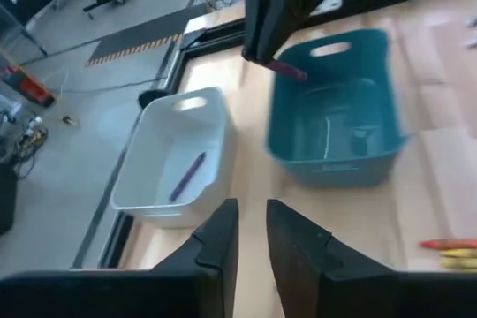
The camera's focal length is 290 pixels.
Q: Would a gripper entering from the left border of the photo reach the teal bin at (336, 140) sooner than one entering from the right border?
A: no
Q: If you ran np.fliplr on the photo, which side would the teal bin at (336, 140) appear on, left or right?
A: left
